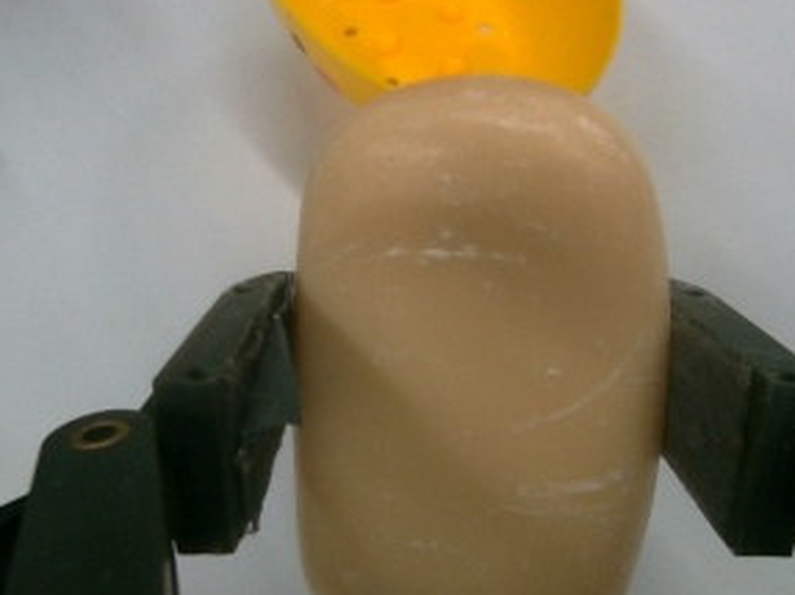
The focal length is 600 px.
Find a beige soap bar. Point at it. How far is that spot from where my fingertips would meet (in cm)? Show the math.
Where the fingertips would meet: at (451, 308), depth ≈ 11.2 cm
Beige soap bar: at (483, 303), depth ≈ 7.9 cm
Ahead = object depth − fingertip depth = 7.9 − 11.2 = -3.3 cm
Right of the fingertips ≈ 0.2 cm
Down from the fingertips ≈ -0.3 cm
Straight-line distance = √(ahead² + right² + down²) = √((-3.3)² + 0.2² + (-0.3)²) = 3.3 cm
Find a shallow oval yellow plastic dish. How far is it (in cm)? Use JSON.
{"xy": [405, 12], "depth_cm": 18.0}
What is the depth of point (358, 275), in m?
0.082
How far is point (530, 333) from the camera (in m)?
0.080
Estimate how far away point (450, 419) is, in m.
0.080
